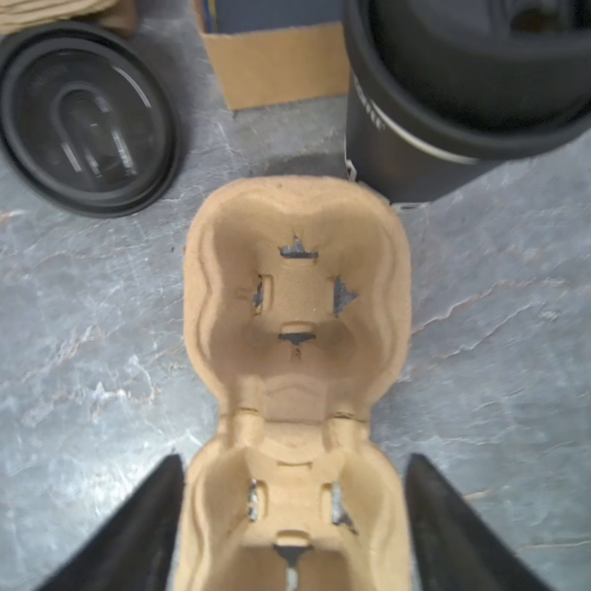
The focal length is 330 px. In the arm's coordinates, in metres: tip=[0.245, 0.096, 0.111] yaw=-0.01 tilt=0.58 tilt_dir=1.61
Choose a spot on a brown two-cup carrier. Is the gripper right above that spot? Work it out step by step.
Brown two-cup carrier: pixel (296, 307)
Spot straight below the gripper: (296, 419)
Gap right in the image ≈ -0.002 m
Gap up in the image ≈ 0.051 m
Image right, in the arm's axes = (cos(yaw), sin(yaw)) = (cos(-0.01), sin(-0.01)) = (1.000, -0.010)
Image up, in the arm's axes = (-sin(yaw), cos(yaw)) = (0.010, 1.000)
Move = gap right · image right + gap up · image up = -0.002 · (1.000, -0.010) + 0.051 · (0.010, 1.000) = (-0.001, 0.051) m
New position = tip + move = (0.245, 0.096) + (-0.001, 0.051) = (0.244, 0.147) m
Distance to move = √((-0.001)² + 0.051²) = 0.051 m
Lined up (within 0.02 m)? 0.051 ≥ 0.02, so no
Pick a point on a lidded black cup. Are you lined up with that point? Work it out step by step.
Lidded black cup: pixel (480, 76)
Spot straight below the gripper: (296, 419)
Gap right in the image ≈ 0.047 m
Gap up in the image ≈ 0.099 m
Image right, in the arm's axes = (cos(yaw), sin(yaw)) = (cos(-0.01), sin(-0.01)) = (1.000, -0.010)
Image up, in the arm's axes = (-sin(yaw), cos(yaw)) = (0.010, 1.000)
Move = gap right · image right + gap up · image up = 0.047 · (1.000, -0.010) + 0.099 · (0.010, 1.000) = (0.048, 0.099) m
New position = tip + move = (0.245, 0.096) + (0.048, 0.099) = (0.293, 0.195) m
Distance to move = √(0.048² + 0.099²) = 0.110 m
Lined up (within 0.02 m)? 0.110 ≥ 0.02, so no
